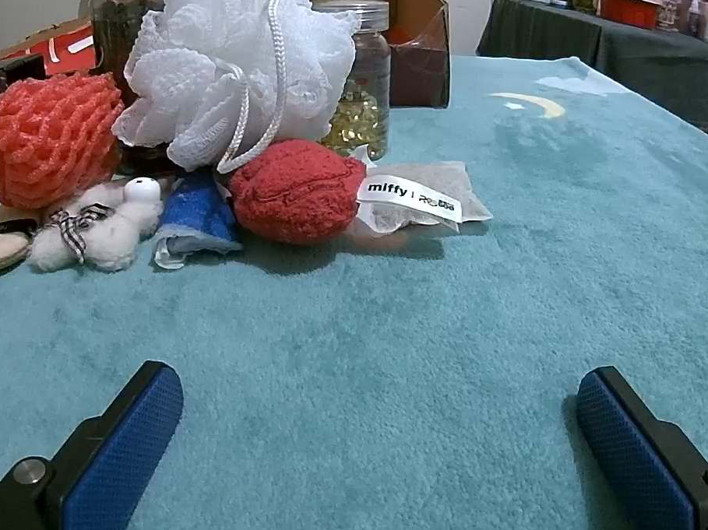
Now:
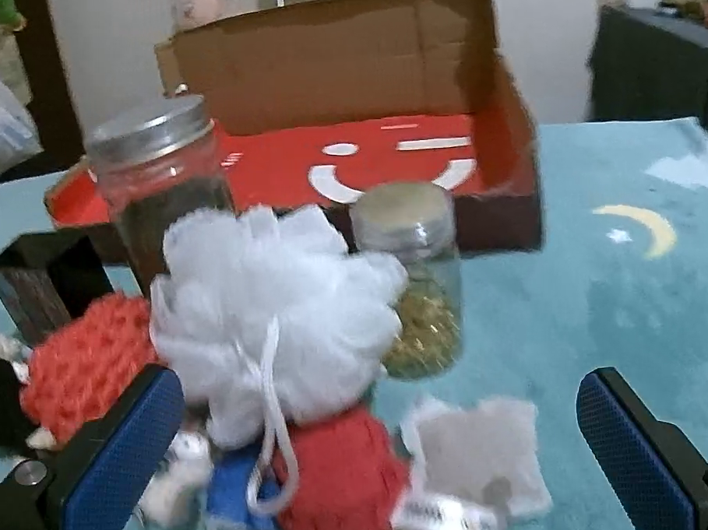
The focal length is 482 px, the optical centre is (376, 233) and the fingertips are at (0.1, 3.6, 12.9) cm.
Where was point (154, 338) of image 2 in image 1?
[135, 65]
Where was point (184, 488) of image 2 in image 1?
[132, 222]
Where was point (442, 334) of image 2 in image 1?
[370, 130]
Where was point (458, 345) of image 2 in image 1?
[383, 144]
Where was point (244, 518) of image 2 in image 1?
[201, 224]
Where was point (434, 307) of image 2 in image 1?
[363, 106]
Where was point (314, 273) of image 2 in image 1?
[291, 3]
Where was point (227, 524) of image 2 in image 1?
[180, 237]
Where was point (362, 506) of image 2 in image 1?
[329, 176]
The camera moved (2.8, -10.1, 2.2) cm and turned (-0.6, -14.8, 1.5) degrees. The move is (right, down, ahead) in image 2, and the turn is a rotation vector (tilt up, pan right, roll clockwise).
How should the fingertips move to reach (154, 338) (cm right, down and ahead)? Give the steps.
In image 1: (135, 65)
Lens distortion: too large to triangulate
Depth by eye ≈ 15.0 cm
Right of the camera ≈ -7.6 cm
Down from the camera ≈ 3.6 cm
From the fingertips = (right, down, depth) - fingertips = (-7.6, 3.6, 15.0) - (0.1, 3.6, 12.9) = (-7.7, 0.0, 2.1) cm
Is that point where the fingertips would close? no
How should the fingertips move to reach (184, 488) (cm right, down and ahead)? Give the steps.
In image 1: (132, 222)
Lens distortion: too large to triangulate
Depth by eye ≈ 15.5 cm
Right of the camera ≈ -7.3 cm
Down from the camera ≈ 9.8 cm
From the fingertips = (right, down, depth) - fingertips = (-7.3, 9.8, 15.5) - (0.1, 3.6, 12.9) = (-7.4, 6.2, 2.6) cm
Is that point where the fingertips would close? no
